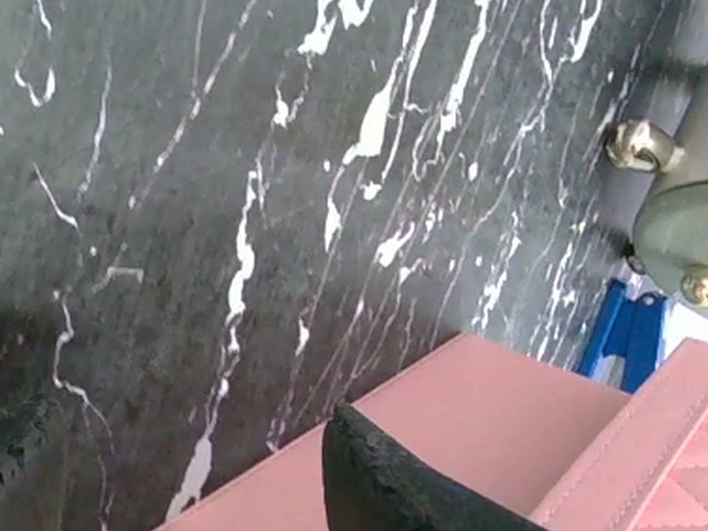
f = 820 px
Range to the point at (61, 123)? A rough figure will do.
14 cm
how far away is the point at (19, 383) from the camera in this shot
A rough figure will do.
15 cm
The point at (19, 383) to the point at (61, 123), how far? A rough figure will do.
5 cm
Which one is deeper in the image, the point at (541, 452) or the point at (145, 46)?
the point at (541, 452)
